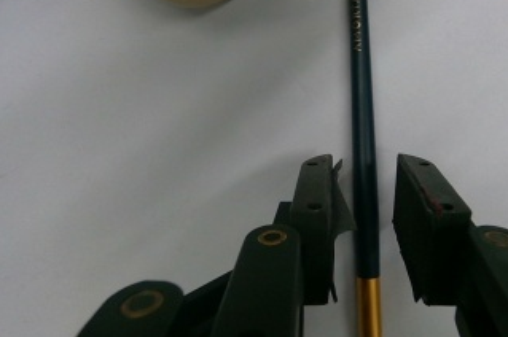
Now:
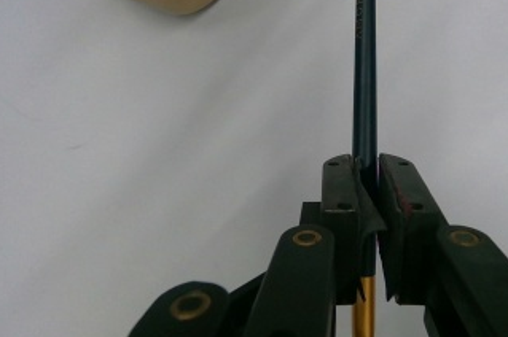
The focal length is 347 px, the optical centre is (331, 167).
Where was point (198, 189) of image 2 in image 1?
[185, 267]
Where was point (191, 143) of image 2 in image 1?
[182, 200]
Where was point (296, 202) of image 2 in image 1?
hidden
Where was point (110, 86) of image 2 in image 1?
[59, 93]
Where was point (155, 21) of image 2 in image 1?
[142, 5]
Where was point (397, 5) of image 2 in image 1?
[492, 53]
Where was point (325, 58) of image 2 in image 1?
[389, 107]
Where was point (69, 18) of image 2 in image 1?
out of view
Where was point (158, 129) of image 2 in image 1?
[132, 171]
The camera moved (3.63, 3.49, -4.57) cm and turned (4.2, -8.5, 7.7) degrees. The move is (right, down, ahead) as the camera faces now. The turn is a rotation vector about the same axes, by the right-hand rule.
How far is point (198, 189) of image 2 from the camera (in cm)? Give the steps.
Same point in image 1: (185, 267)
Lens distortion: small
Corrected for the turn = (185, 267) rotated by (-4.2, 8.5, -7.7) degrees = (255, 305)
Parallax in y = 305 − 189 = 116 px
Pixels from centre = 305 − 167 = 138 px
Depth = (focal length × move down − pixels from centre × move ahead) ÷ parallax = (347 × 3.49 − 138 × (-4.57)) ÷ 116 = (1211.03 − (-630.66)) ÷ 116 = 1841.69 ÷ 116 = 15.9 cm
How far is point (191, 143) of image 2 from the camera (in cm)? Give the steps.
Same point in image 1: (182, 200)
Lens distortion: small
Corrected for the turn = (182, 200) rotated by (-4.2, 8.5, -7.7) degrees = (245, 239)
Parallax in y = 239 − 143 = 96 px
Pixels from centre = 239 − 167 = 72 px
Depth = (focal length × move down − pixels from centre × move ahead) ÷ parallax = (347 × 3.49 − 72 × (-4.57)) ÷ 96 = (1211.03 − (-329.04)) ÷ 96 = 1540.07 ÷ 96 = 16.0 cm
